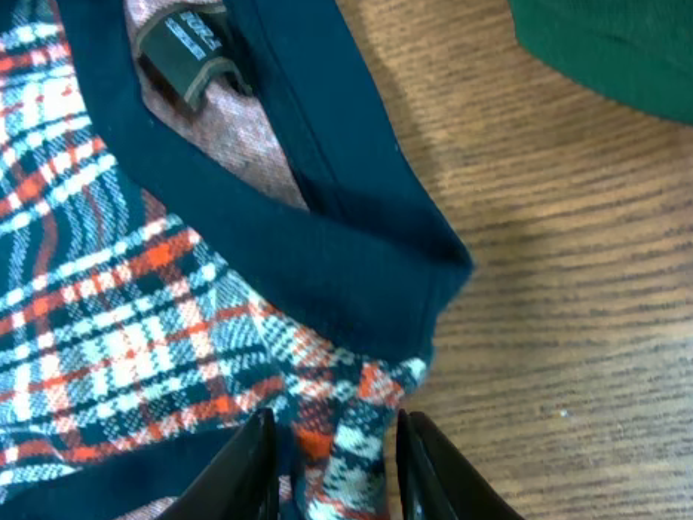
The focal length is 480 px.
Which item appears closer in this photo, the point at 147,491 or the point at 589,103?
the point at 589,103

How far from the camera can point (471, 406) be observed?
0.11 m

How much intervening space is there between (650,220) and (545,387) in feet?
0.14

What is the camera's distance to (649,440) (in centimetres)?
10.3

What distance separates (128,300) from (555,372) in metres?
0.10

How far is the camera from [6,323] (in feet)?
0.42

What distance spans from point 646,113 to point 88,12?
0.440ft

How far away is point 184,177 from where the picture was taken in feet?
0.36

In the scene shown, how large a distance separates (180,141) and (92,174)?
0.084ft

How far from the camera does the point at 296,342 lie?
0.10 meters

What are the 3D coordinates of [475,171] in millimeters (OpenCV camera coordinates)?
(30, -21, 112)

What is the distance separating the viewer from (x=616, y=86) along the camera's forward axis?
0.10m

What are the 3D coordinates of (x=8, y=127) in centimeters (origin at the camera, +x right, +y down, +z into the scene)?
(-8.7, -3.4, 12.2)

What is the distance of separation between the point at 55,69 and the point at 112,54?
18 millimetres

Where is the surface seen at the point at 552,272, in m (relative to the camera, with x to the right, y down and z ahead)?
(0.046, 0.003, 0.108)

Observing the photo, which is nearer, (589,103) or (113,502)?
(589,103)

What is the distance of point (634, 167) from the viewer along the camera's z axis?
0.10 m

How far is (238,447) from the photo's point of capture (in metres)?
0.07

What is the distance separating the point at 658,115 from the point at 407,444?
0.09 metres

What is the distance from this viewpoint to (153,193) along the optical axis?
11.1 centimetres
